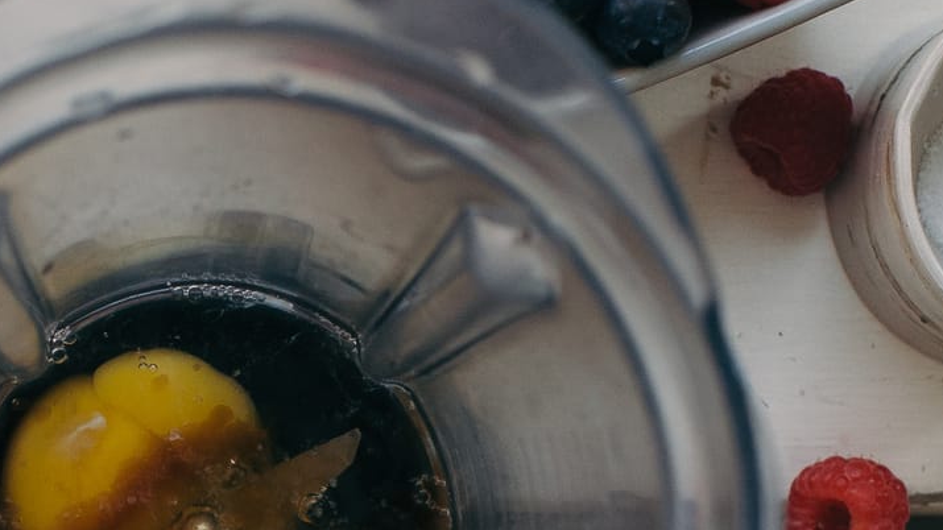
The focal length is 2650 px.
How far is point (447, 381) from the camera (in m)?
0.43
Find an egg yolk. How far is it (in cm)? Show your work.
Location: (108, 444)
Opposite edges: (7, 520), (216, 369)
Apparent size = sqrt((216 - 7)^2 + (520 - 369)^2) = 258 px
Actual size ≈ 4.2 cm
Depth = focal length * actual size / apparent size = 2650 * 4.2 / 258 = 43.1 cm
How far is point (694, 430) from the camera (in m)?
0.36
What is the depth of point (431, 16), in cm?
36.4
